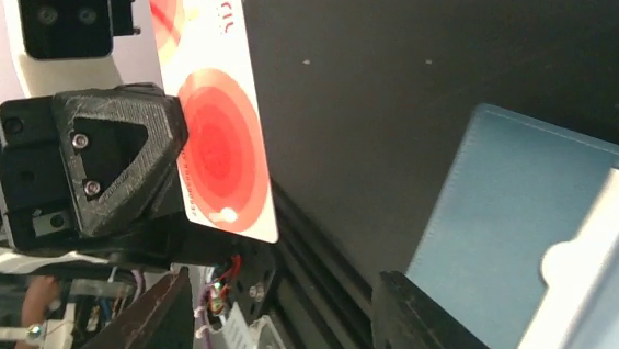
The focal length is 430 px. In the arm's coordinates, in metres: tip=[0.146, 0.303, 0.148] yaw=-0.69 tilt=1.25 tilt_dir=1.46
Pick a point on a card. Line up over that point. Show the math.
Card: pixel (195, 6)
Spot straight below the gripper: (588, 320)
Error right in the picture ~ -0.009 m
Error up in the picture ~ 0.081 m
Picture right, in the arm's axes = (cos(yaw), sin(yaw)) = (cos(-0.69), sin(-0.69)) = (0.771, -0.637)
Picture up, in the arm's axes = (-sin(yaw), cos(yaw)) = (0.637, 0.771)
Move = error right * picture right + error up * picture up = -0.009 * (0.771, -0.637) + 0.081 * (0.637, 0.771) = (0.045, 0.068) m
Goal = tip + move = (0.146, 0.303) + (0.045, 0.068) = (0.191, 0.371) m
Length of the move = sqrt(0.045**2 + 0.068**2) = 0.082 m
Lined up to begin with (within 0.02 m)? 0.082 >= 0.02, so no
